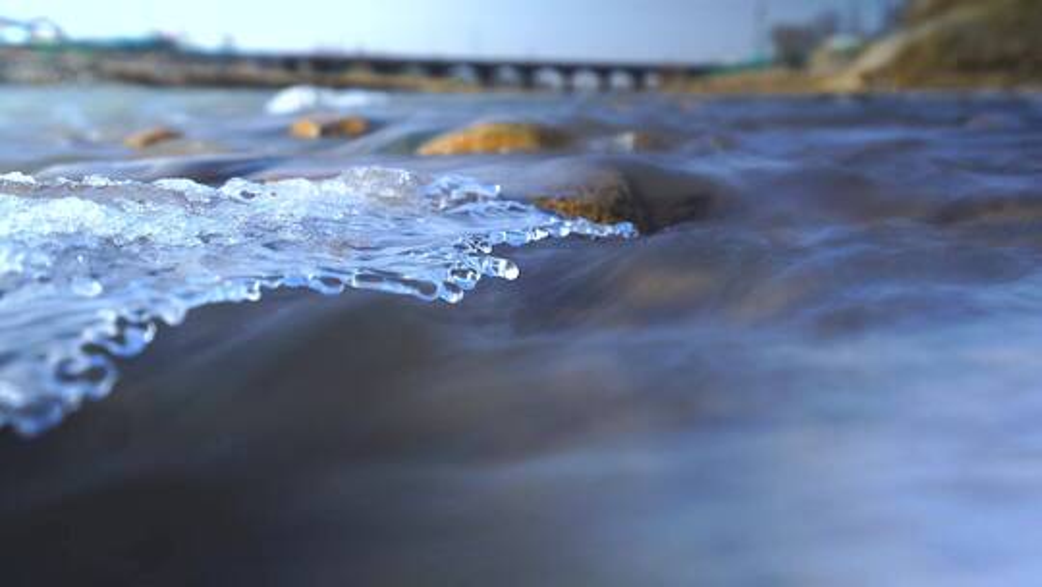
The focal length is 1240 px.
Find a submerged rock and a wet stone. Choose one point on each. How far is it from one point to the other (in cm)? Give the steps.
Submerged rock: at (630, 194), depth ≈ 150.7 cm
Wet stone: at (494, 139), depth ≈ 204.6 cm
Difference across the image ≈ 22.0 cm
Depth difference = 204.6 − 150.7 = 53.9 cm
Straight-line distance = √(difference across the image² + depth difference²) = √(22.0² + 53.9²) = 58.2 cm
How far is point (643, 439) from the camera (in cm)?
101.9
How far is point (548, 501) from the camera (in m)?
0.98
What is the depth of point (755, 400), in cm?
104.6
